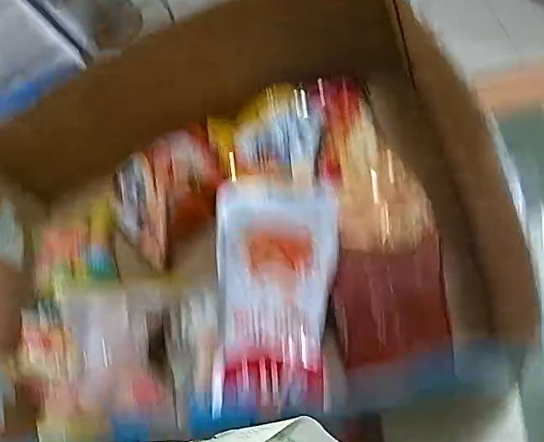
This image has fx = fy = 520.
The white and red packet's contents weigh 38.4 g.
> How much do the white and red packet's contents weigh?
The white and red packet's contents weigh 38.4 g.
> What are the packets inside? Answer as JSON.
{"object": "packets", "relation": "in", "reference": "cardboard box"}
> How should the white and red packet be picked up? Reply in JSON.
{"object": "white and red packet", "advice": "Grip it gently and lift it straight up, so the packaging isn't crushed or torn."}
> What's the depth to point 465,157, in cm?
26.7
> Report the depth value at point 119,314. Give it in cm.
31.3
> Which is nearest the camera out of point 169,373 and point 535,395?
point 535,395
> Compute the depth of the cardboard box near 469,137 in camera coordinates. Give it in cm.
24.5
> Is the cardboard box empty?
No, there are several colorful packets in it.
